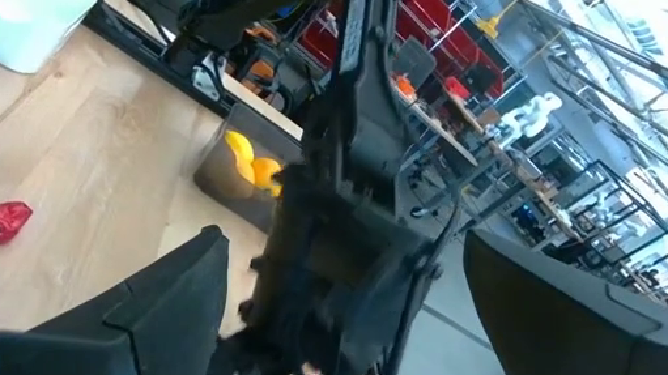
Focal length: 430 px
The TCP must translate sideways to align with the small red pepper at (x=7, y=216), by 24.5 centimetres left.
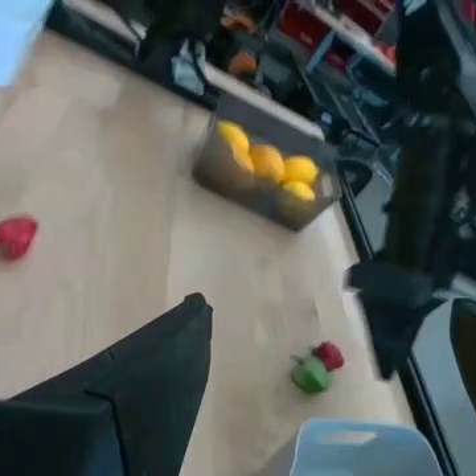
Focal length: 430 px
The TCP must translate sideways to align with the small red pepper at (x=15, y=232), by 22.5 centimetres left.
